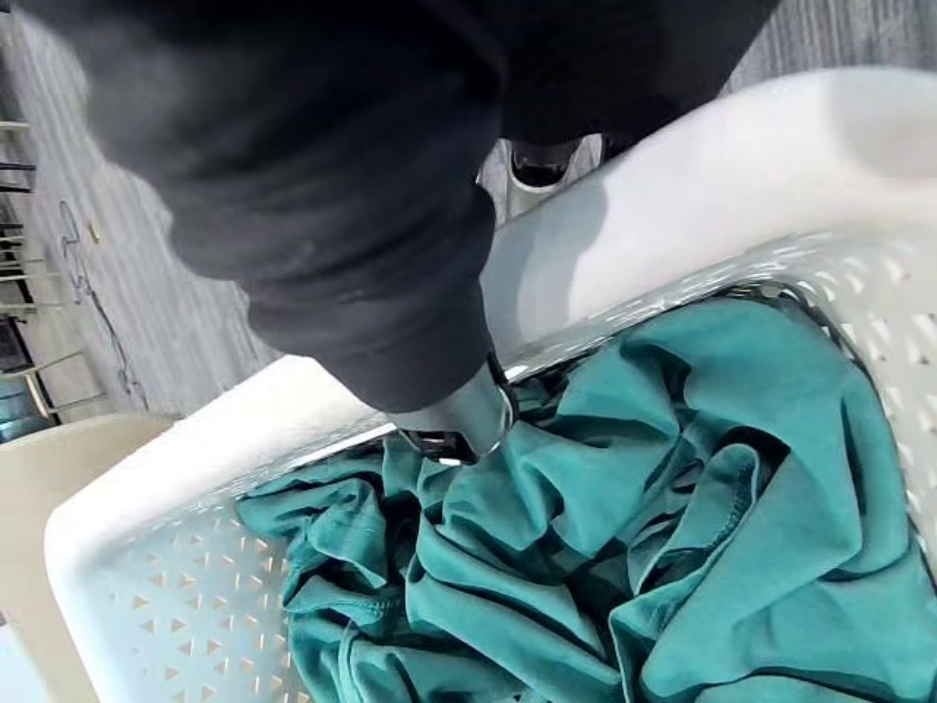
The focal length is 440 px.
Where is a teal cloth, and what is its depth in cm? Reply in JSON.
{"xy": [684, 530], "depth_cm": 13.2}
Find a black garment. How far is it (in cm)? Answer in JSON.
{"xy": [311, 138], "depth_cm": 4.1}
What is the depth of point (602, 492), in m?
0.140
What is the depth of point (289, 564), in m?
0.232
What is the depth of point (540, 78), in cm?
5.8
